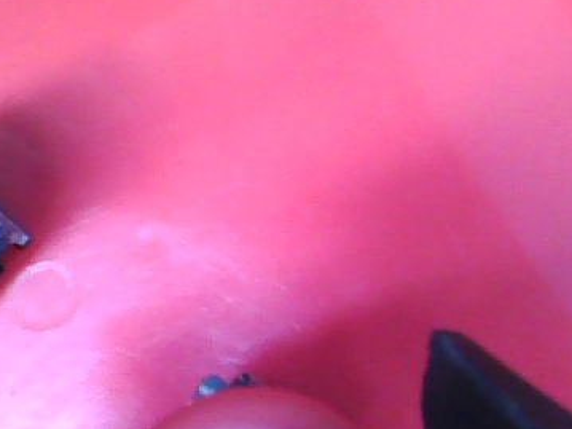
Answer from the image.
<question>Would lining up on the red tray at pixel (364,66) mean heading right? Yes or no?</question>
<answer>Yes.</answer>
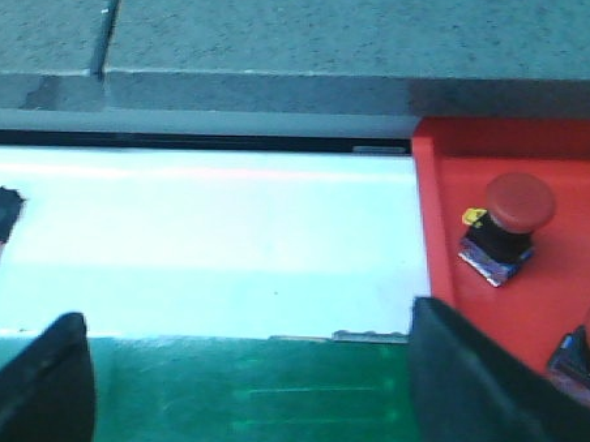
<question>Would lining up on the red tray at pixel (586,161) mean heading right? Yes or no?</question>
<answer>Yes.</answer>
